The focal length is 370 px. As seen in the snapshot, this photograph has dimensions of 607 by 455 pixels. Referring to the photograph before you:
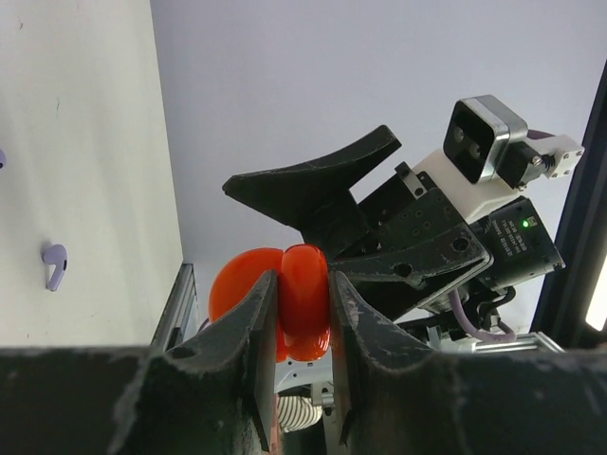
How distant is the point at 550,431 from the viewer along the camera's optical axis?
0.100ft

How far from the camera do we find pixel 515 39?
73.8 centimetres

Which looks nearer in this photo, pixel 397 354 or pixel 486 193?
pixel 397 354

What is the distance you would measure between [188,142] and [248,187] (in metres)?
0.535

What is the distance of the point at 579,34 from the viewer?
2.476ft

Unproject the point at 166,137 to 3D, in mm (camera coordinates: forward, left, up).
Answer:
(654, 254, 158)

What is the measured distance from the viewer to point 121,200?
414 millimetres

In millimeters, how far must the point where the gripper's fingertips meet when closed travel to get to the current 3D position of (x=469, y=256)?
94

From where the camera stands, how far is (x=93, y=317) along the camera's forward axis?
1.077 feet

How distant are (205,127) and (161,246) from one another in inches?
10.21

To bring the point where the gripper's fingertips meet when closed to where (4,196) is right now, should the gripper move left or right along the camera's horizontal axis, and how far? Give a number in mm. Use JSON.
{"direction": "left", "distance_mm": 181}

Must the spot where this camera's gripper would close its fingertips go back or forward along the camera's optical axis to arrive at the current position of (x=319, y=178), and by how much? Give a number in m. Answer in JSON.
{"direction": "forward", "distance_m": 0.103}

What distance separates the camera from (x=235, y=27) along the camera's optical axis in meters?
0.657

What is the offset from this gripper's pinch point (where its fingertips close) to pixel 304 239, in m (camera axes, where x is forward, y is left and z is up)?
(0.132, 0.001, 0.010)

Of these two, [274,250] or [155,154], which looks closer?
[274,250]

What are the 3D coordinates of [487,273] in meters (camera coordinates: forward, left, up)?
(0.271, -0.131, -0.034)

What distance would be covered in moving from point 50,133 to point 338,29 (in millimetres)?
563

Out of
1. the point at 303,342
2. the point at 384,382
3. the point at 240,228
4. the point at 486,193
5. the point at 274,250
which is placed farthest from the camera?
the point at 240,228

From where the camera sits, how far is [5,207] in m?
0.220

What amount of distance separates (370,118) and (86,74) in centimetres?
53.5

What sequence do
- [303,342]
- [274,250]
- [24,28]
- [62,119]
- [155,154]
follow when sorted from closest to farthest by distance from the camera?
[303,342]
[274,250]
[24,28]
[62,119]
[155,154]

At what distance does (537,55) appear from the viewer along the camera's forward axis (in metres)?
0.757

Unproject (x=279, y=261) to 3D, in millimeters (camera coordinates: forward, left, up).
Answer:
(164, 13, -15)

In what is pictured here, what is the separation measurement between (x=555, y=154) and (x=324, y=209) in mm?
148

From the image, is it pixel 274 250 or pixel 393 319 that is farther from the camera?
pixel 393 319

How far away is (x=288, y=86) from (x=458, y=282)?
599 mm

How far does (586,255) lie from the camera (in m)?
2.030
